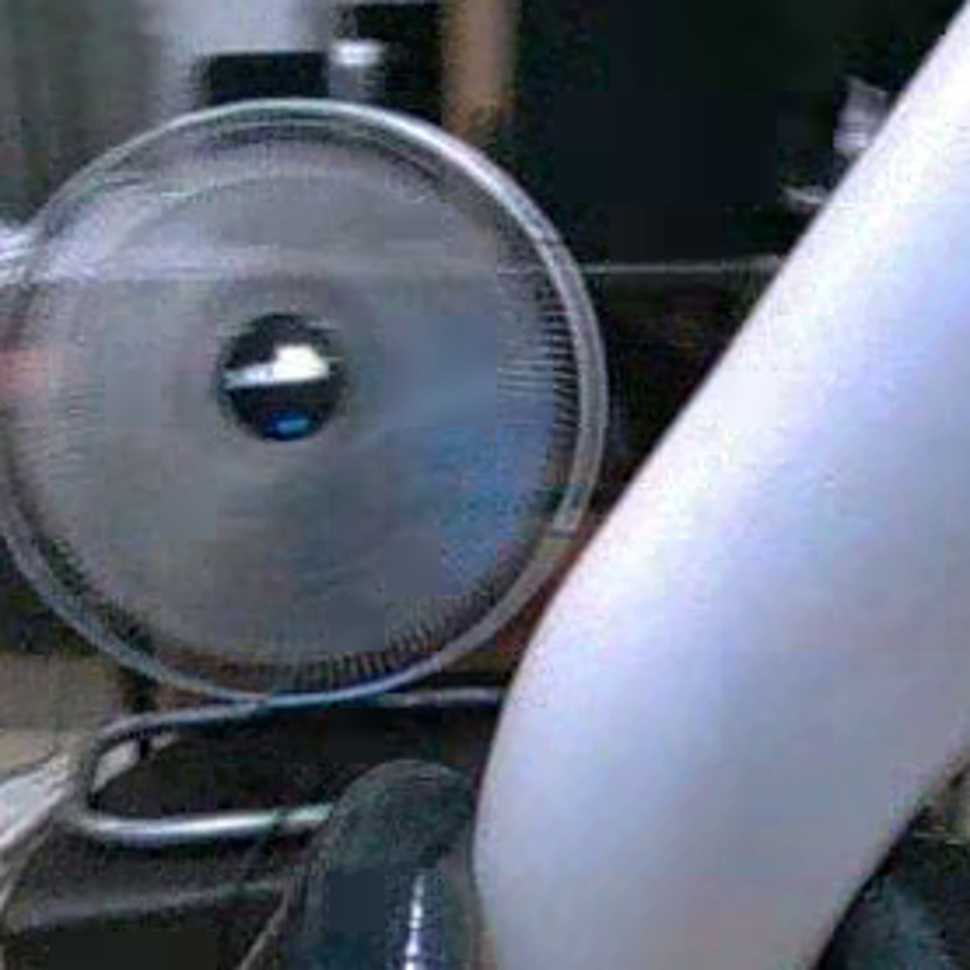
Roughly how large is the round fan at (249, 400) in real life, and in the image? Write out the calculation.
True size ≈ 42.3 cm
Opposite edges: (1, 400), (604, 400)
Size in pixels = 604 - 1 = 603 px
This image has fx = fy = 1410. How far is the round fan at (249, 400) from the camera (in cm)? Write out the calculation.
Distance from the camera = focal length × true size / size in pixels = 1410 × 42.3 / 603 = 98.9 cm
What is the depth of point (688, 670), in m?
0.073
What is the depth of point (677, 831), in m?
0.071
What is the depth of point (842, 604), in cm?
6.8
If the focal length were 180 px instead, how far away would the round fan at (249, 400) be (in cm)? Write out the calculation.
Distance from the camera = focal length × true size / size in pixels = 180 × 42.3 / 603 = 12.6 cm
